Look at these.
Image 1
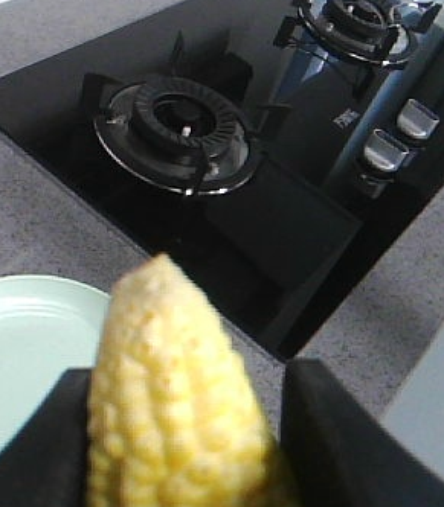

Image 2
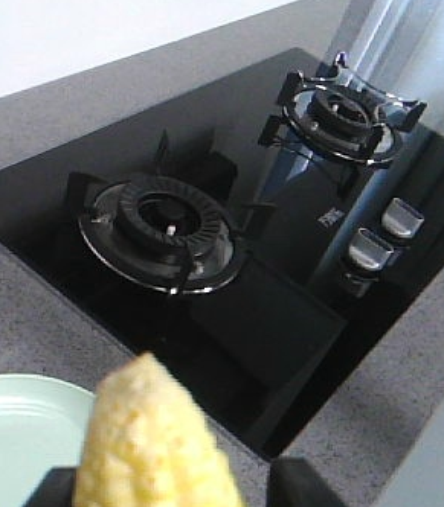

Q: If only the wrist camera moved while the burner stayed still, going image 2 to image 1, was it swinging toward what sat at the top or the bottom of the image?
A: the bottom
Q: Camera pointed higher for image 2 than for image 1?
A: yes
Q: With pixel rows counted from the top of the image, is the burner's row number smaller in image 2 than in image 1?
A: no
